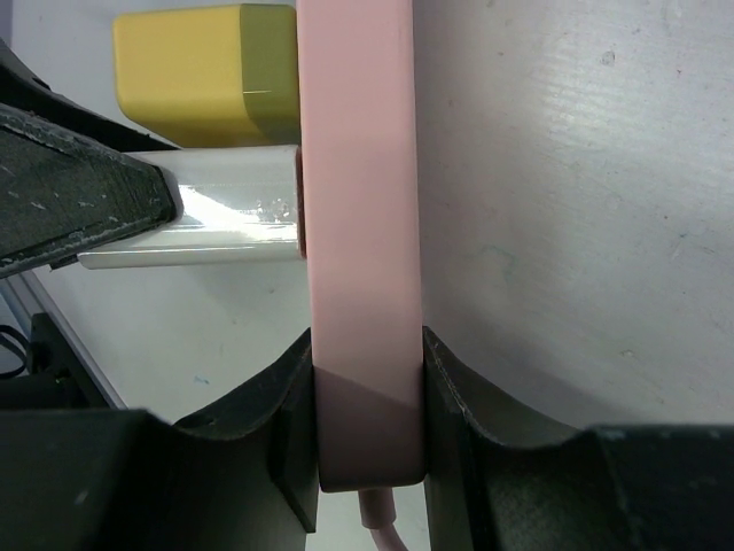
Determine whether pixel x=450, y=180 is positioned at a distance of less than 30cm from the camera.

yes

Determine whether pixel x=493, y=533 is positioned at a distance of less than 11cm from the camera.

yes

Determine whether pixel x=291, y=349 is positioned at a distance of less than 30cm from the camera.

yes

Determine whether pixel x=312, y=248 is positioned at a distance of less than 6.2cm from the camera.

no

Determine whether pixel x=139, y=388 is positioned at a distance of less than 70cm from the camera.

yes

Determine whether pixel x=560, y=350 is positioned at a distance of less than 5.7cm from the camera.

no

